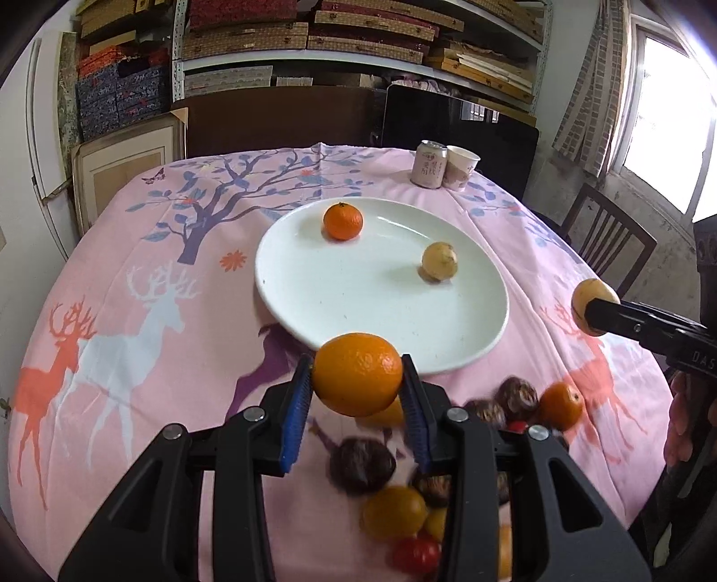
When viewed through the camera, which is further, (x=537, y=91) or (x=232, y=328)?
(x=537, y=91)

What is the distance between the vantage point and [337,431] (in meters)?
0.177

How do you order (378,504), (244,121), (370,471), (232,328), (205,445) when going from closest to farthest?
(205,445) < (378,504) < (370,471) < (232,328) < (244,121)

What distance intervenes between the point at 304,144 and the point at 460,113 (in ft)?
2.474

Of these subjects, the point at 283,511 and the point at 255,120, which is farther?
the point at 255,120

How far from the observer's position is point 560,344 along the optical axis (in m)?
0.253

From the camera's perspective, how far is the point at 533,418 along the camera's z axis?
0.176m

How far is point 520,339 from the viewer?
0.837 ft

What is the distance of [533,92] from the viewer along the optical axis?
1057 mm

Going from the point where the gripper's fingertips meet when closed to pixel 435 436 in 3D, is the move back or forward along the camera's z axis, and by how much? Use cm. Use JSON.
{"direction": "back", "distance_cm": 6.0}

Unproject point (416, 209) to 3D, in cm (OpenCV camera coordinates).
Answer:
(8.4, -11.5, 35.3)

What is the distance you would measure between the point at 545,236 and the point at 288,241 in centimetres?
45.5

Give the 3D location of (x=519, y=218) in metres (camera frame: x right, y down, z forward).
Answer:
(0.315, -0.146, 0.446)

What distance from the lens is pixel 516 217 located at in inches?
17.75

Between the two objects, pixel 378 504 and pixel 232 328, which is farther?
pixel 232 328

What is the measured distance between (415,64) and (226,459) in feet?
4.784

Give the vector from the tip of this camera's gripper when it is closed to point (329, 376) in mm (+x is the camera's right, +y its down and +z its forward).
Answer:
(-9, -5, -32)

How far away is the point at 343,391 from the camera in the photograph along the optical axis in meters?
0.096

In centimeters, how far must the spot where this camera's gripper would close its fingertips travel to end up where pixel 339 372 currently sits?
3.4

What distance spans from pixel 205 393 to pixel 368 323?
5.85 inches

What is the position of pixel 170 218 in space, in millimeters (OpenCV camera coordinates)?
(-278, -116, 339)

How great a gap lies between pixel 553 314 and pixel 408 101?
1101 mm

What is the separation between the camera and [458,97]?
113.8 cm

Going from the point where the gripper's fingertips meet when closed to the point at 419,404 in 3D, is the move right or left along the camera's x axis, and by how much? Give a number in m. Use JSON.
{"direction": "right", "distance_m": 0.022}

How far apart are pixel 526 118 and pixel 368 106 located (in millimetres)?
966

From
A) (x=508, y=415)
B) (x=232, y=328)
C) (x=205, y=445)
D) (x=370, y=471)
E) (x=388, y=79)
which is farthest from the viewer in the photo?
(x=388, y=79)

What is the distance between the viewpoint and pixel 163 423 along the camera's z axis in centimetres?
15.1
